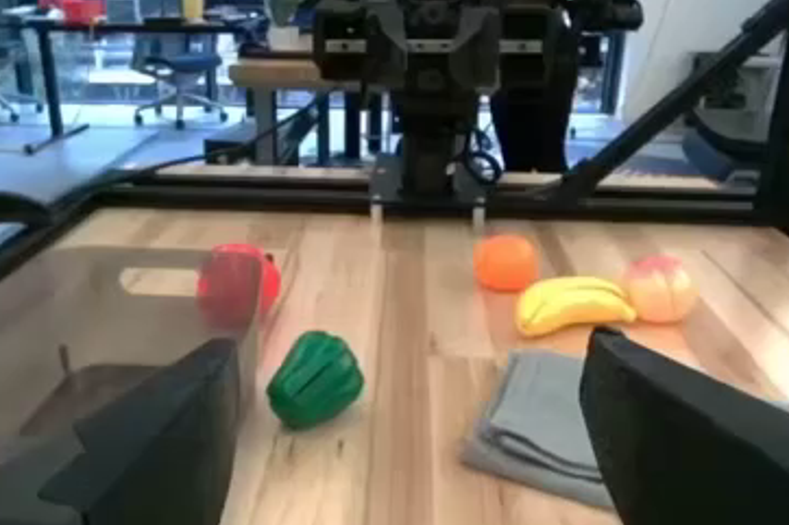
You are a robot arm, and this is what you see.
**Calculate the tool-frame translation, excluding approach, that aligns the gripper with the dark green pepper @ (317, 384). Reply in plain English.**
Move 0.9 in to the left and 5.9 in down.

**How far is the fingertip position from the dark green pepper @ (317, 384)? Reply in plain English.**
11.3 in.

